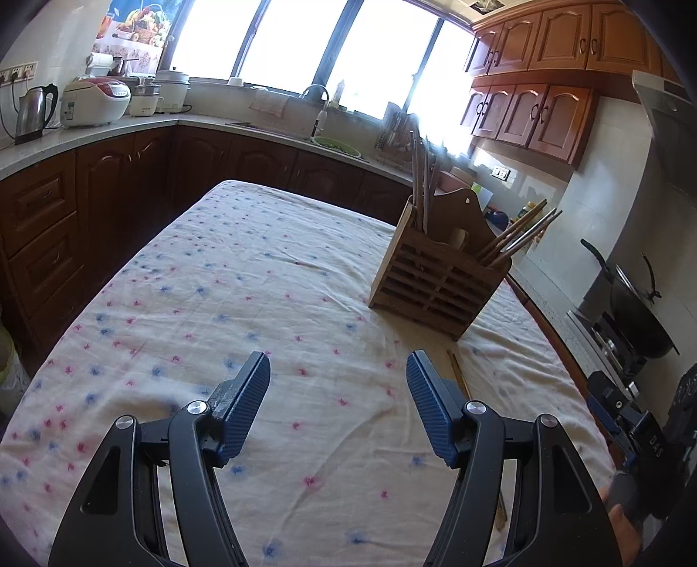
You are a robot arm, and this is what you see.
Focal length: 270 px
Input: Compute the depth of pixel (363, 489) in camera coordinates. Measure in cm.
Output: 15.3 centimeters
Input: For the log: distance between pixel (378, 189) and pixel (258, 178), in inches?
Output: 24.8 inches
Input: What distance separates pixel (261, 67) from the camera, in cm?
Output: 146.2 centimeters
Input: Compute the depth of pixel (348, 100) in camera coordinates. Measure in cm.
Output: 156.2 centimeters
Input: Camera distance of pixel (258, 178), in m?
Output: 1.278 meters
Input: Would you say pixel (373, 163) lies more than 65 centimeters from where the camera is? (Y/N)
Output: Y
